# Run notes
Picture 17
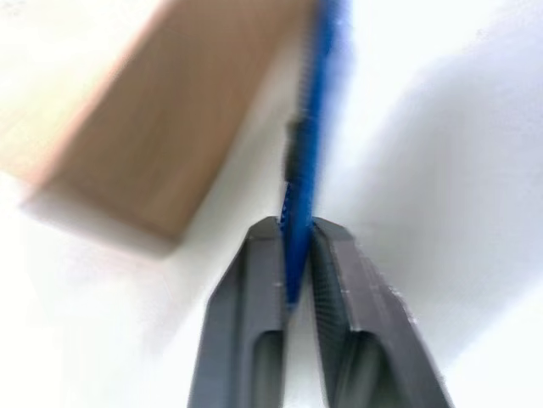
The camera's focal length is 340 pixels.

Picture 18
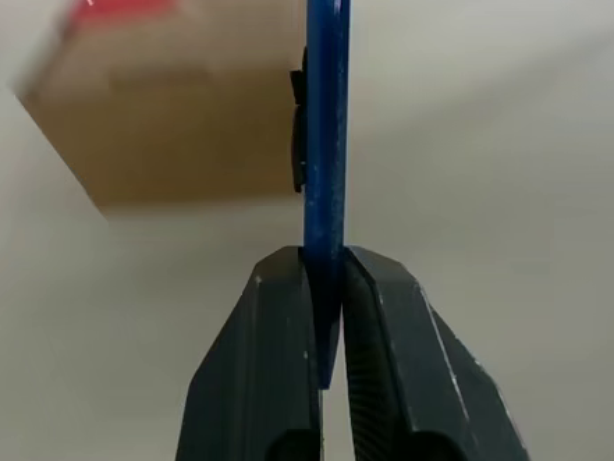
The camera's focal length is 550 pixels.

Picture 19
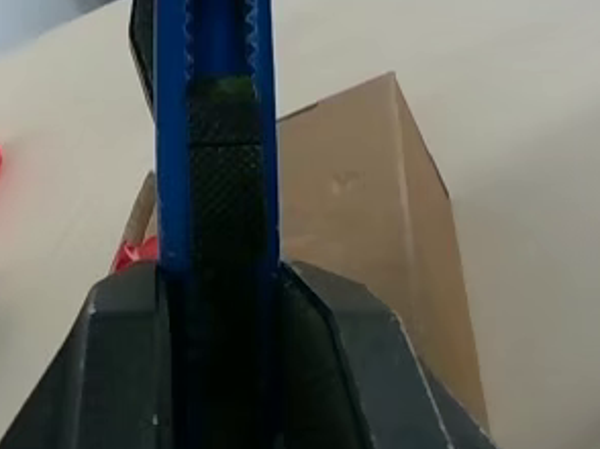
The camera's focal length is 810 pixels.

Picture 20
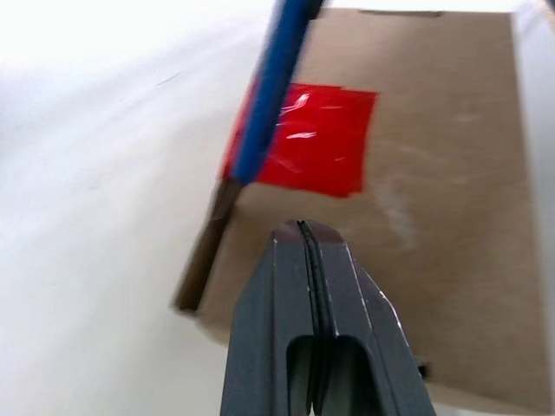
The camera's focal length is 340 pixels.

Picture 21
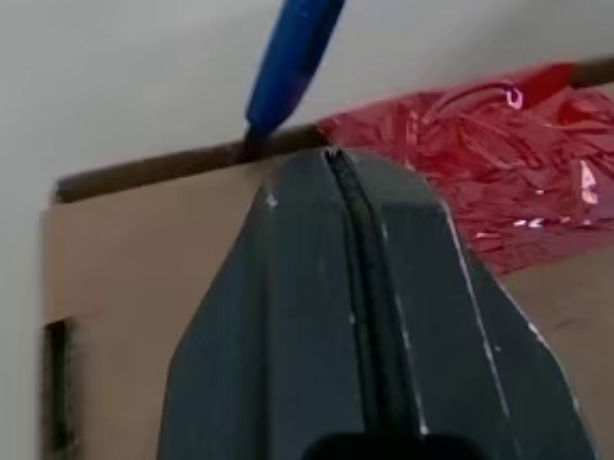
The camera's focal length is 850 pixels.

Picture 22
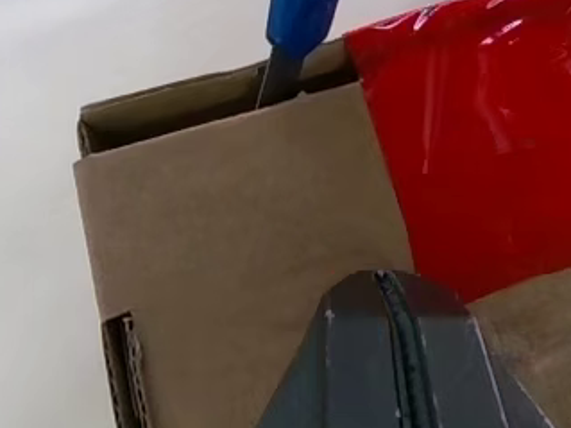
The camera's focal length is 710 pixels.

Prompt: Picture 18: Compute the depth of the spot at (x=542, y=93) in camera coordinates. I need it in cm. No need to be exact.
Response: The distance between the lens and the spot at (x=542, y=93) is 23 centimetres.

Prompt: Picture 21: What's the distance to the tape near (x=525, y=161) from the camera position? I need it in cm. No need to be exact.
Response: The tape near (x=525, y=161) has a depth from the camera of 11 centimetres.

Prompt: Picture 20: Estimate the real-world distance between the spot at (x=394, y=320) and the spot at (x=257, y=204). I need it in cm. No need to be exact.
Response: The distance separating the spot at (x=394, y=320) and the spot at (x=257, y=204) is roughly 6 centimetres.

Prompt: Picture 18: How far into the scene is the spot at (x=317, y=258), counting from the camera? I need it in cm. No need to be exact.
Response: The camera sees the spot at (x=317, y=258) at a depth of 9 centimetres.

